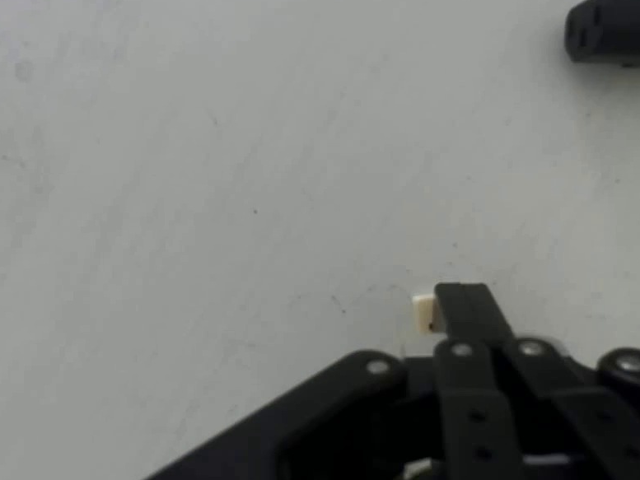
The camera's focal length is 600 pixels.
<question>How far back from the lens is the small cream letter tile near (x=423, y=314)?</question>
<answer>Somewhere near 17.5 centimeters.</answer>
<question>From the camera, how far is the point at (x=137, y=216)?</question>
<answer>Looks like 17.8 centimeters.</answer>
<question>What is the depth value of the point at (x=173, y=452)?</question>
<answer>Maybe 18.0 centimeters.</answer>
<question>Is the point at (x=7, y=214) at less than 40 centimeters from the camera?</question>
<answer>Yes</answer>
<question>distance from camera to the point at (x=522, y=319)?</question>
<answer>About 17.4 centimeters from the camera.</answer>
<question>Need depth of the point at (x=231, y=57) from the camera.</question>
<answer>Roughly 17.6 centimeters.</answer>
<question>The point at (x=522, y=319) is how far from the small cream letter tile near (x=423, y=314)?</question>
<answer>2.9 centimeters or so.</answer>
